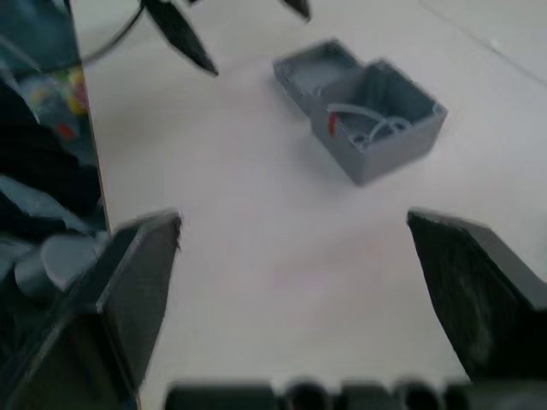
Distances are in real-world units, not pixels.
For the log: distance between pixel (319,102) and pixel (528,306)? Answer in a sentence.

That's roughly 233 millimetres.

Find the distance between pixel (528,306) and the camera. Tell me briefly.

Maybe 58 millimetres.

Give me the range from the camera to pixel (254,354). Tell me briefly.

200 millimetres.

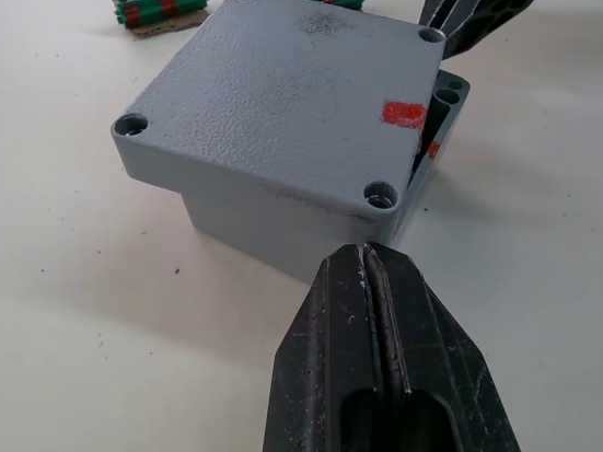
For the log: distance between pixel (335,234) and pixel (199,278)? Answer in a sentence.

That's roughly 63 millimetres.

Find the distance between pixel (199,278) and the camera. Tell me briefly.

Maybe 146 millimetres.

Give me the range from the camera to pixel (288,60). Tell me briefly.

120 millimetres.

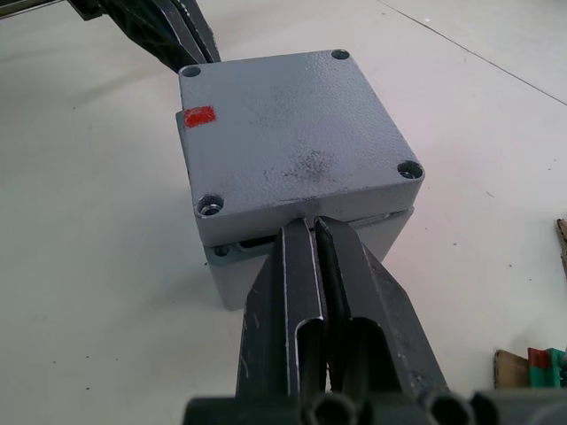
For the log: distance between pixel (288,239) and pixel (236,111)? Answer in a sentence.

That's roughly 51 millimetres.

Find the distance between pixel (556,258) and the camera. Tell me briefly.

Maybe 149 millimetres.

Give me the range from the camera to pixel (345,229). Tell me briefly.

93 millimetres.

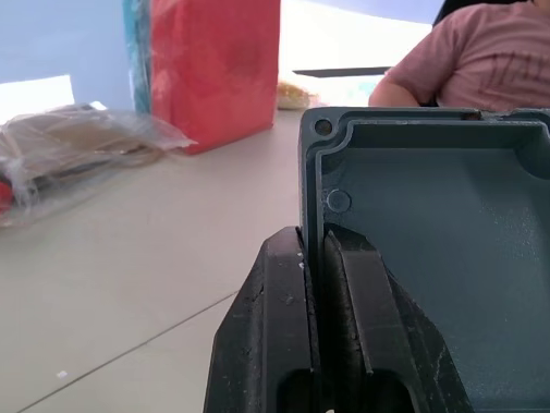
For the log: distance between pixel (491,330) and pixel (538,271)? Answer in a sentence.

That's roughly 20 millimetres.

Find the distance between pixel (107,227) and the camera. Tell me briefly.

Maybe 383 millimetres.

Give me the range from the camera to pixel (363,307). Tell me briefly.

64 millimetres.

